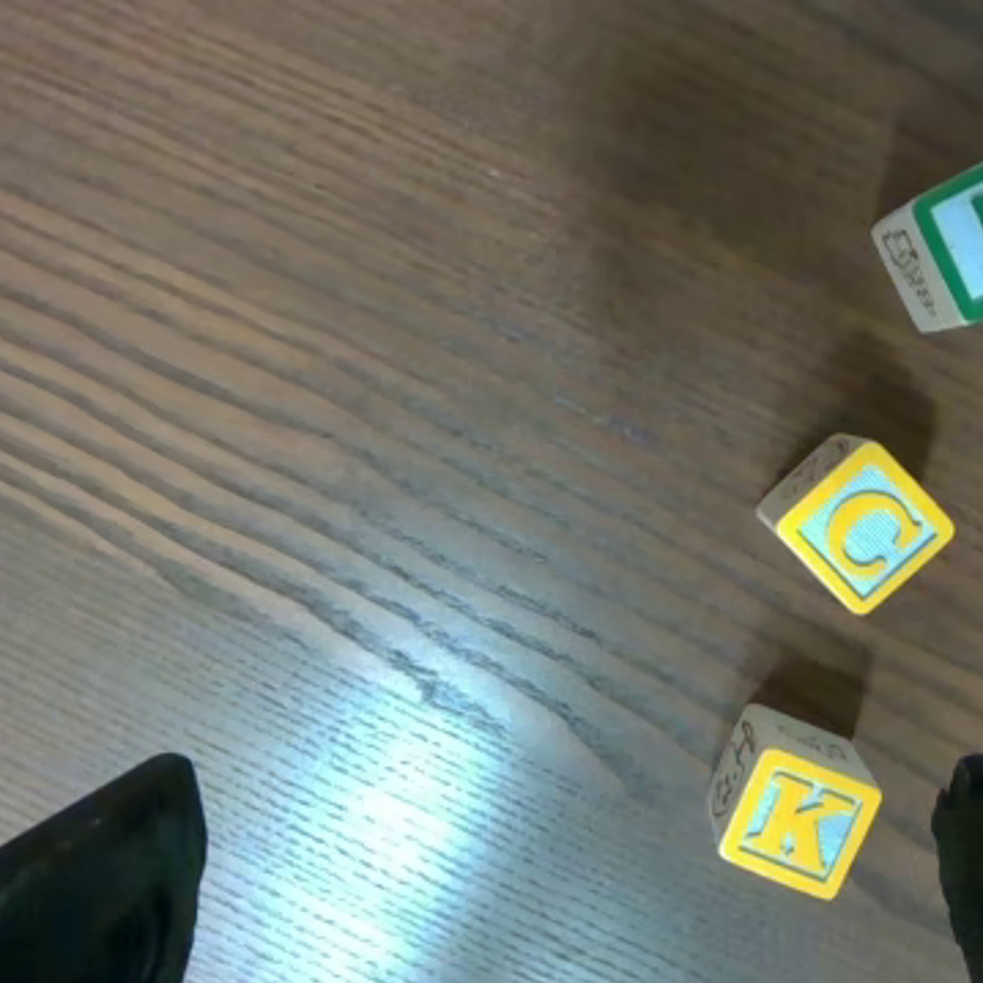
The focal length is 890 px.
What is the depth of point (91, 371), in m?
0.235
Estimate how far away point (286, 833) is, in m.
0.247
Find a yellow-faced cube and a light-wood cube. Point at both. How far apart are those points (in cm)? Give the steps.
Yellow-faced cube: pixel (850, 510), depth ≈ 19.8 cm
Light-wood cube: pixel (978, 245), depth ≈ 19.0 cm
Offset in the image plane ≈ 6.3 cm
Depth offset = 19.8 − 19.0 = 0.8 cm
Straight-line distance = √(offset in the image plane² + depth offset²) = √(6.3² + 0.8²) = 6.4 cm
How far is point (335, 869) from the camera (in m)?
0.247
